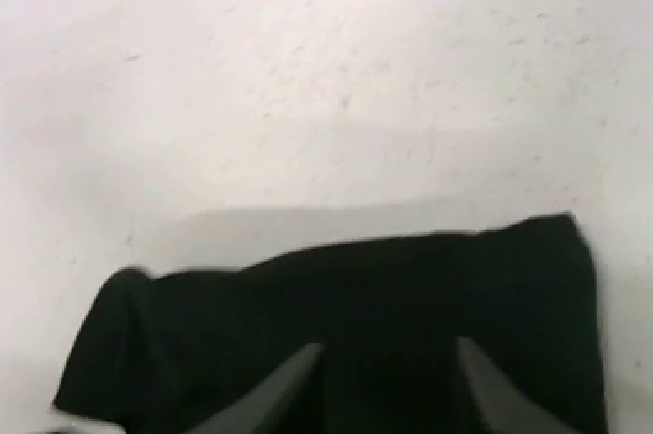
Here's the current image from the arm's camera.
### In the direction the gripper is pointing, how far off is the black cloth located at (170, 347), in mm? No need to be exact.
60

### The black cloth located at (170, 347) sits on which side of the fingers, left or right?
left

